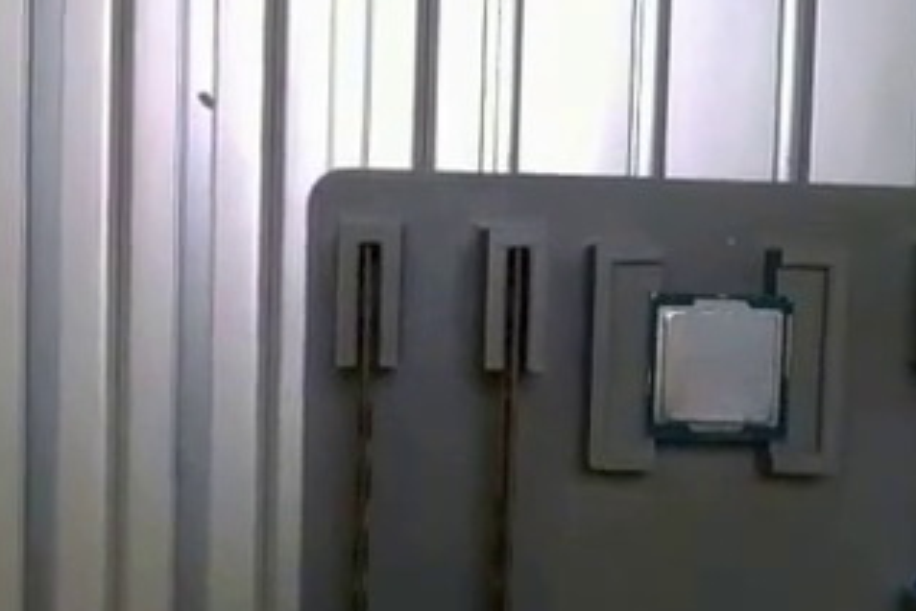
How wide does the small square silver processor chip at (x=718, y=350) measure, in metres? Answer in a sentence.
A gripper closing on the small square silver processor chip at (x=718, y=350) needs an opening of about 0.034 m.
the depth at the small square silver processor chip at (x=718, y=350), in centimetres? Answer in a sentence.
The small square silver processor chip at (x=718, y=350) appears at a camera distance of 28.5 cm.
